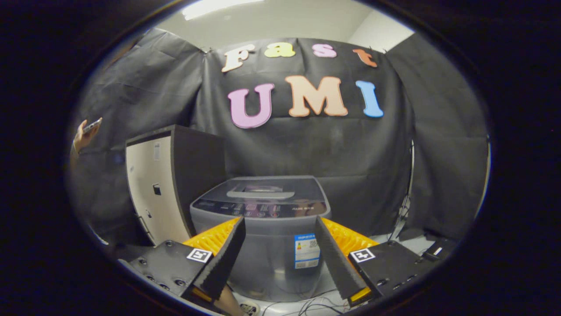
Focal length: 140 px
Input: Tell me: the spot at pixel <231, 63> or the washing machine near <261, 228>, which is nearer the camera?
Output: the washing machine near <261, 228>
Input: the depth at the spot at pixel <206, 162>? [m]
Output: about 0.453 metres
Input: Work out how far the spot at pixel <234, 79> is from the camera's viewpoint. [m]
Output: about 0.759 metres
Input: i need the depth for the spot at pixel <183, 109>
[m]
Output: about 0.690 metres
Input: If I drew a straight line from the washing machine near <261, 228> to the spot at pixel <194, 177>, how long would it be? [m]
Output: about 0.264 metres
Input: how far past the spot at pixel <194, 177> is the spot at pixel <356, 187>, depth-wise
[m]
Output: about 0.361 metres
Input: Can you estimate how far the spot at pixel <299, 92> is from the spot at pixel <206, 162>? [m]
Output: about 0.632 metres
